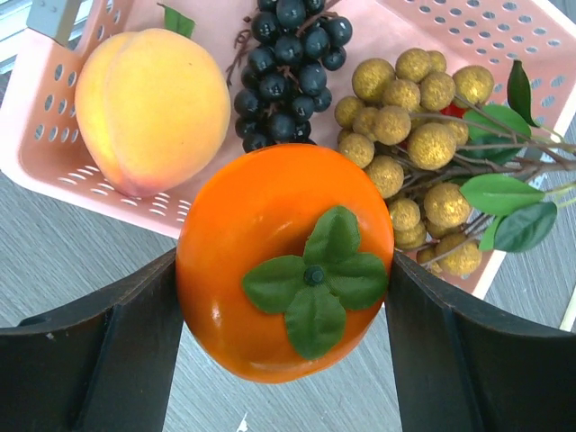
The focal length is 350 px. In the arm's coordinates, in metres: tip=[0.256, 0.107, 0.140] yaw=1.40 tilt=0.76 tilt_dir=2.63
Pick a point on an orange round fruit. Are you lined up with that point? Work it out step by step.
Orange round fruit: pixel (255, 215)
Spot straight below the gripper: (282, 257)
Offset right in the picture ≈ -0.019 m
Offset up in the picture ≈ 0.024 m
Picture right, in the arm's axes = (cos(yaw), sin(yaw)) = (cos(1.40), sin(1.40)) = (0.170, 0.985)
Picture up, in the arm's axes = (-sin(yaw), cos(yaw)) = (-0.985, 0.170)
Move = offset right * picture right + offset up * picture up = -0.019 * (0.170, 0.985) + 0.024 * (-0.985, 0.170) = (-0.027, -0.015) m
Target = tip + move = (0.256, 0.107) + (-0.027, -0.015) = (0.229, 0.092) m
Length of the move = sqrt((-0.027)^2 + (-0.015)^2) = 0.031 m
Lined up (within 0.02 m)? 0.031 >= 0.02, so no
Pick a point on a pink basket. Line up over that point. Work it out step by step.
Pink basket: pixel (45, 157)
Spot straight below the gripper: (282, 257)
Offset right in the picture ≈ -0.103 m
Offset up in the picture ≈ 0.041 m
Picture right, in the arm's axes = (cos(yaw), sin(yaw)) = (cos(1.40), sin(1.40)) = (0.170, 0.985)
Picture up, in the arm's axes = (-sin(yaw), cos(yaw)) = (-0.985, 0.170)
Move = offset right * picture right + offset up * picture up = -0.103 * (0.170, 0.985) + 0.041 * (-0.985, 0.170) = (-0.058, -0.094) m
Target = tip + move = (0.256, 0.107) + (-0.058, -0.094) = (0.198, 0.013) m
Length of the move = sqrt((-0.058)^2 + (-0.094)^2) = 0.110 m
Lined up before moving (within 0.02 m)? 0.110 >= 0.02, so no
